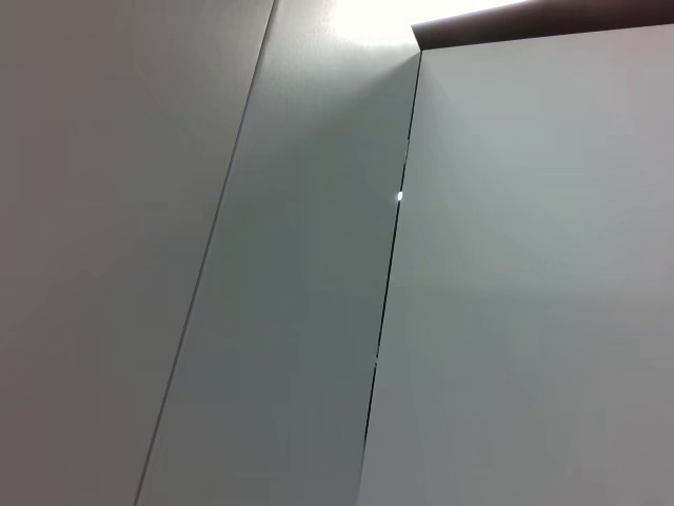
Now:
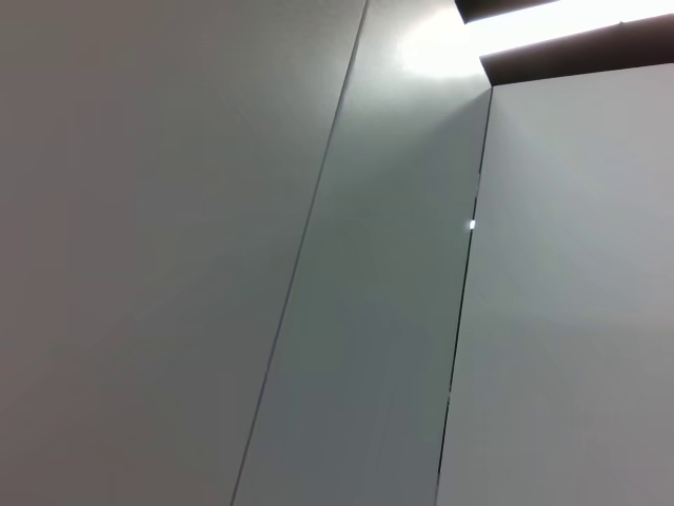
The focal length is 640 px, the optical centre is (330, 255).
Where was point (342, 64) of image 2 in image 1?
[261, 18]
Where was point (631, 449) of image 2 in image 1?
[552, 417]
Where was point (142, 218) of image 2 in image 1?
[23, 180]
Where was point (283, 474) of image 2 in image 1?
[197, 458]
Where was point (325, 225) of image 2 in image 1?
[244, 191]
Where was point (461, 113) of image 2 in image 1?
[390, 78]
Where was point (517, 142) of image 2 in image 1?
[445, 111]
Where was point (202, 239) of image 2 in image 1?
[98, 205]
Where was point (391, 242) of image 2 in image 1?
[315, 212]
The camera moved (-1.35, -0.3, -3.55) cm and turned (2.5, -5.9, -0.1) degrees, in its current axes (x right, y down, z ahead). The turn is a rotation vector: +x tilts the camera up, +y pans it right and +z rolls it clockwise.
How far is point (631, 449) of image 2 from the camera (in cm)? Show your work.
In image 1: (552, 417)
Lens distortion: small
With the camera's turn undone = (552, 417) rotated by (-2.5, 5.9, 0.1) degrees = (632, 455)
Shift in y = 455 - 449 = 6 px, too small to triangulate
Depth: about 77.7 cm
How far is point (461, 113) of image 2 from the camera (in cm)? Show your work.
In image 1: (390, 78)
Lens distortion: small
With the camera's turn undone = (390, 78) rotated by (-2.5, 5.9, 0.1) degrees = (457, 105)
Shift in y = 105 - 113 = -8 px, too small to triangulate
Depth: about 100.4 cm
